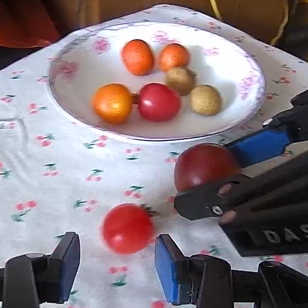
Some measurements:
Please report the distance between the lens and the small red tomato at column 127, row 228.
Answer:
about 16.8 cm
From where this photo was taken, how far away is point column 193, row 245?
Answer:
about 18.5 cm
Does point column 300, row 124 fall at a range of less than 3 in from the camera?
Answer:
nope
